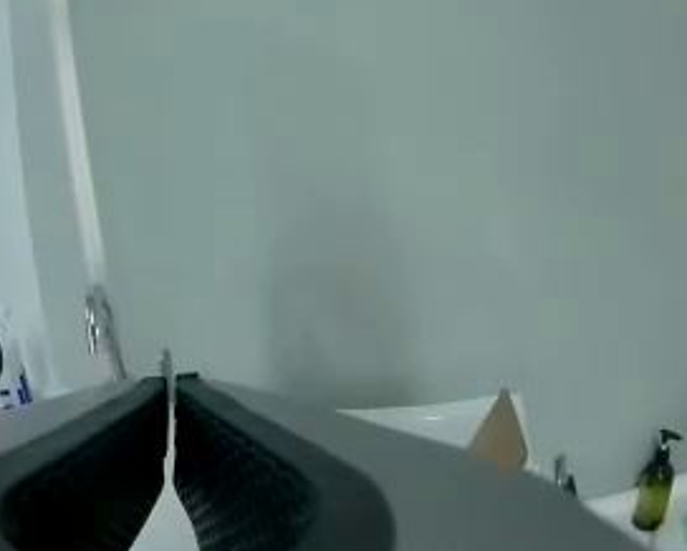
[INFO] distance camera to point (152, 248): 0.74 m
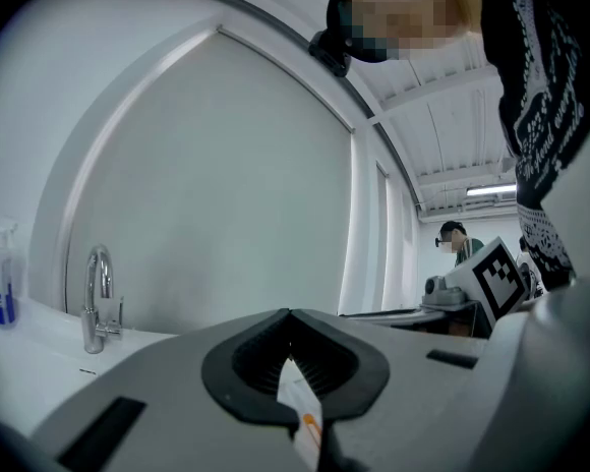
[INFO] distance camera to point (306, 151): 0.95 m
